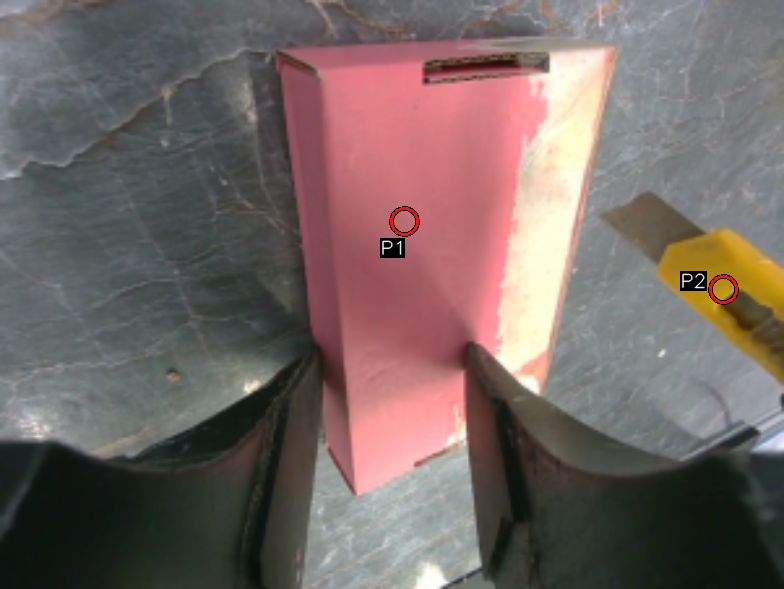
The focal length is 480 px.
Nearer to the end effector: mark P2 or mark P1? Mark P1
